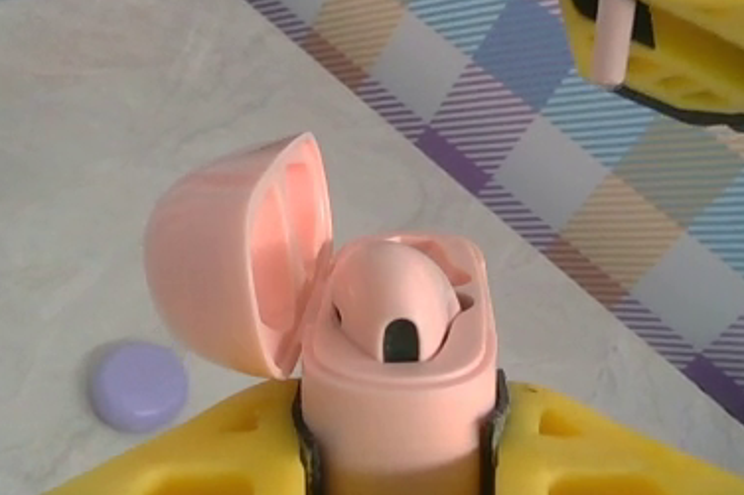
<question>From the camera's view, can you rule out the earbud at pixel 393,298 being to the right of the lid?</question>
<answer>No</answer>
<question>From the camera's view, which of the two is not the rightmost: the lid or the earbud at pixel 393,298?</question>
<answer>The lid</answer>
